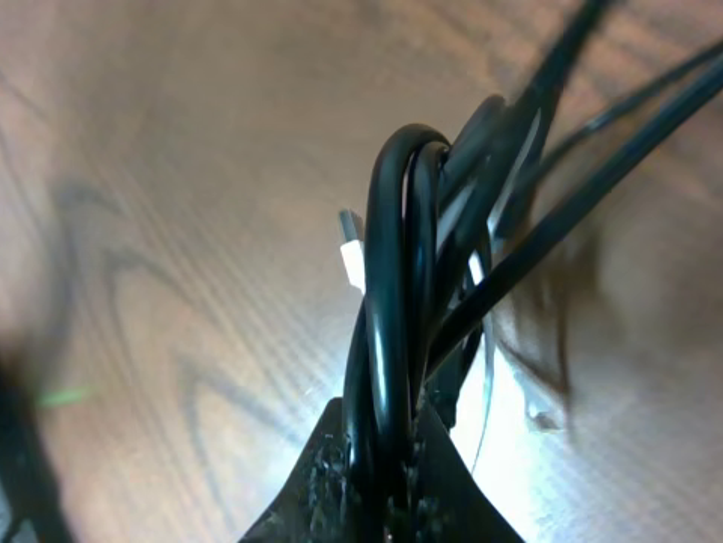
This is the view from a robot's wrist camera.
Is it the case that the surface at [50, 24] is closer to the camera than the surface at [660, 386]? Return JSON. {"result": false}
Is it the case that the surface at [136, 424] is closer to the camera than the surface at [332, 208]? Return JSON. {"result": false}
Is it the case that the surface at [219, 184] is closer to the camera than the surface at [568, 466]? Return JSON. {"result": false}
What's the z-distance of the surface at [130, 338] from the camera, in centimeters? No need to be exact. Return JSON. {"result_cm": 32}
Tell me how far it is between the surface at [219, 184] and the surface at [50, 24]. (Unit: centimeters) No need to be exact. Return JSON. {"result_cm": 28}
